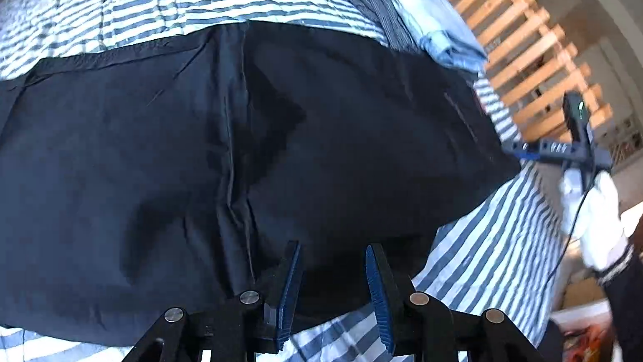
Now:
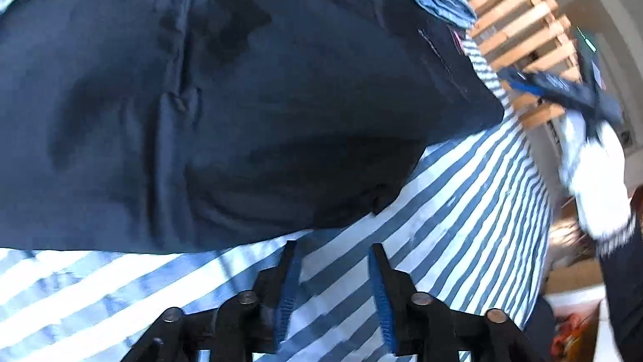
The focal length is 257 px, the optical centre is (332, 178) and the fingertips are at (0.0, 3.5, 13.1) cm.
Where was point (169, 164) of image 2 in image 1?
[240, 279]
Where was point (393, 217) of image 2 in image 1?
[419, 284]
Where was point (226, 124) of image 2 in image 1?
[279, 237]
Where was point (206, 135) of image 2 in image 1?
[263, 247]
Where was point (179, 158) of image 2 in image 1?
[247, 272]
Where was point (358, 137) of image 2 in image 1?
[389, 230]
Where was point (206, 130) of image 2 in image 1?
[262, 242]
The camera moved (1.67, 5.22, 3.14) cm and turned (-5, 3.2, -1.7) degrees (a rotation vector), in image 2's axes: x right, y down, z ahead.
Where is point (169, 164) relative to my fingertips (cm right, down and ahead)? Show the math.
Same point in image 1: (240, 279)
Lens distortion: too large to triangulate
Depth by eye ≈ 11.5 cm
Right of the camera ≈ -8.5 cm
Down from the camera ≈ -0.8 cm
Offset = (right, down, depth) - fingertips = (-8.5, -0.8, 11.5) - (0.0, 3.5, 13.1) = (-8.5, -4.3, -1.6) cm
Between the fingers? no
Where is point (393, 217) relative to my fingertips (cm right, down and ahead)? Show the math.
Same point in image 1: (419, 284)
Lens distortion: too large to triangulate
Depth by eye ≈ 19.6 cm
Right of the camera ≈ 4.8 cm
Down from the camera ≈ 3.1 cm
Offset = (right, down, depth) - fingertips = (4.8, 3.1, 19.6) - (0.0, 3.5, 13.1) = (4.8, -0.4, 6.5) cm
Between the fingers? no
